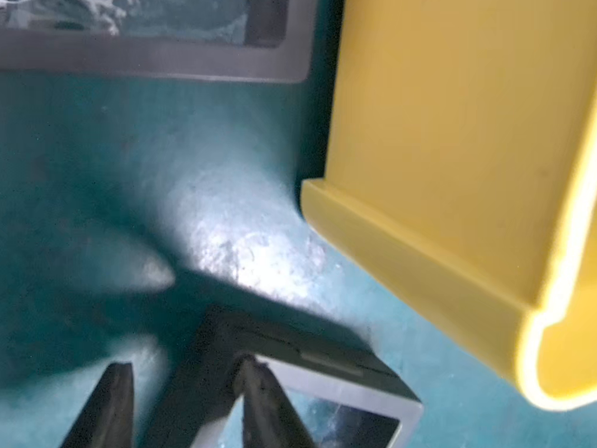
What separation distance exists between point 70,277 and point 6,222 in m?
0.019

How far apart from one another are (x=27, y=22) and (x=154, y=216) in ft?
0.158

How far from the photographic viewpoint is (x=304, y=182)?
10.8 centimetres

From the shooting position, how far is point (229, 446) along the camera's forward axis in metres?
0.125

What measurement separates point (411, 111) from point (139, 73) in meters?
0.052

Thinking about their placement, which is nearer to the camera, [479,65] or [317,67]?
[479,65]

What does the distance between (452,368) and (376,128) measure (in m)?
0.110

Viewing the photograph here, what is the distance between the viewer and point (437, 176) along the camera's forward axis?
0.257ft

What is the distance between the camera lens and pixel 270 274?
0.376 feet

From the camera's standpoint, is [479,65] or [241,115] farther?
[241,115]

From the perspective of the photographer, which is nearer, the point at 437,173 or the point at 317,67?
the point at 437,173

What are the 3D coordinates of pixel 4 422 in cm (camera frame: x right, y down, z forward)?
(-7.2, 4.7, 8.8)

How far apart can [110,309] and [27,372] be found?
2.4 centimetres

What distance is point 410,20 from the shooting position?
3.07 inches

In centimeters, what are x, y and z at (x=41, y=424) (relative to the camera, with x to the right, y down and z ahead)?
(-6.5, 4.8, 9.4)

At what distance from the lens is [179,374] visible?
10.8 centimetres

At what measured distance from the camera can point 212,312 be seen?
10.7 centimetres

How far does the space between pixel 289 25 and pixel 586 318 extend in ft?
0.262

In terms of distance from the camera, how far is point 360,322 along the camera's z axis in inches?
5.47

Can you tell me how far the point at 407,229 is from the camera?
0.086 m

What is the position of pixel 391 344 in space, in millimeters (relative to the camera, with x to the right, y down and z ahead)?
(28, 36, 150)
